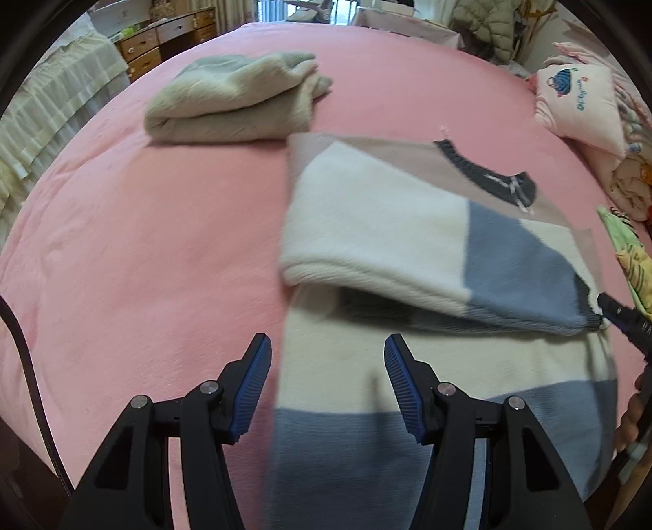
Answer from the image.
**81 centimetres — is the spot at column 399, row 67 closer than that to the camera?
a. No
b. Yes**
b

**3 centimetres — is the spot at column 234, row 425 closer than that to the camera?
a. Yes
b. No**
b

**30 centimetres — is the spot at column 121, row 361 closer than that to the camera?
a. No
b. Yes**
b

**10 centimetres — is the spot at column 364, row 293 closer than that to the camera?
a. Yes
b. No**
b

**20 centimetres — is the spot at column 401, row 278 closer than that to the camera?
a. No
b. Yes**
b

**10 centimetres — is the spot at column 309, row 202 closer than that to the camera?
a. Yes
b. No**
b

